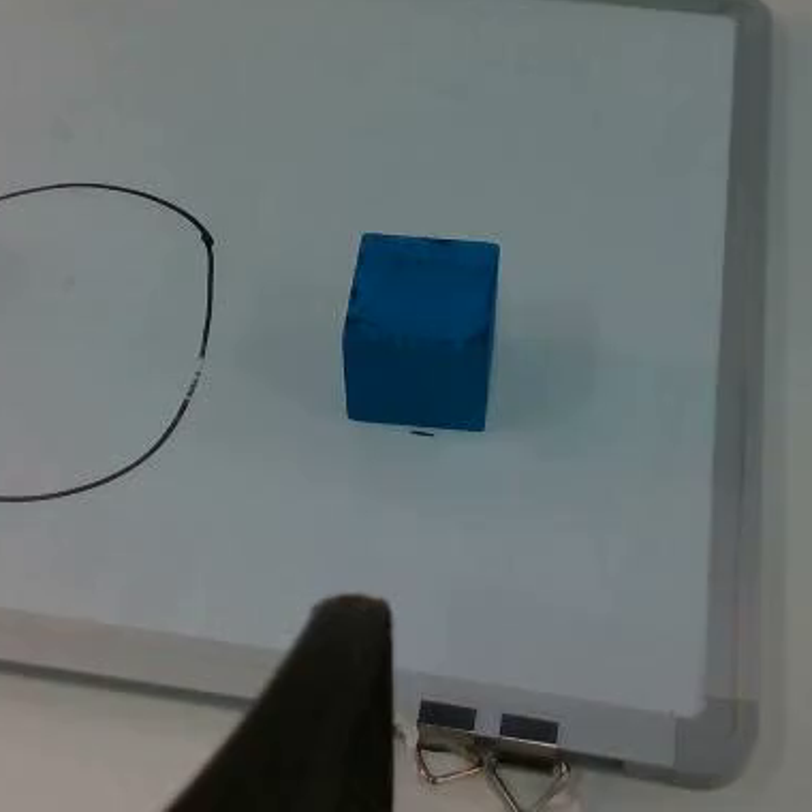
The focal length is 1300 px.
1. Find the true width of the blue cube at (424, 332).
0.049 meters
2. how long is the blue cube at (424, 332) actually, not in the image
0.069 meters
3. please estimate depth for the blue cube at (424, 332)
0.431 meters
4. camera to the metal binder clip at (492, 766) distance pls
0.389 meters
